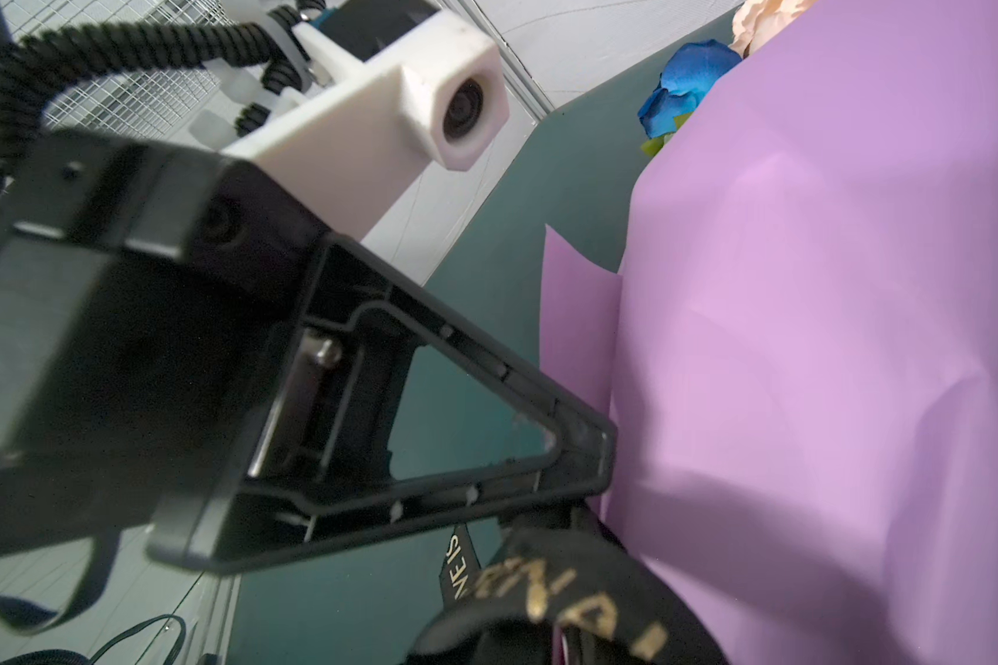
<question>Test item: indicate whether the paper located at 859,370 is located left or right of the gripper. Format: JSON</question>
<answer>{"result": "right"}</answer>
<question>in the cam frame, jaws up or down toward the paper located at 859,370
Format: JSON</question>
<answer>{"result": "up"}</answer>
